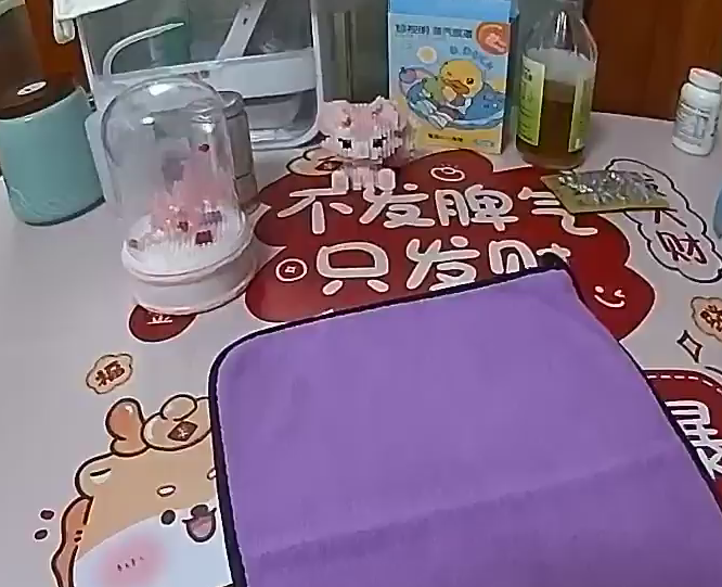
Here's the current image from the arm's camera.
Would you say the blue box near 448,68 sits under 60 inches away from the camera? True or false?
true
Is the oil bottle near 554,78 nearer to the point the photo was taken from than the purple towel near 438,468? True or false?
false
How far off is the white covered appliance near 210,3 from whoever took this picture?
The white covered appliance near 210,3 appears at a camera distance of 24.4 inches.
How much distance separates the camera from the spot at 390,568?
The estimated depth of the spot at 390,568 from the camera is 12.9 inches.
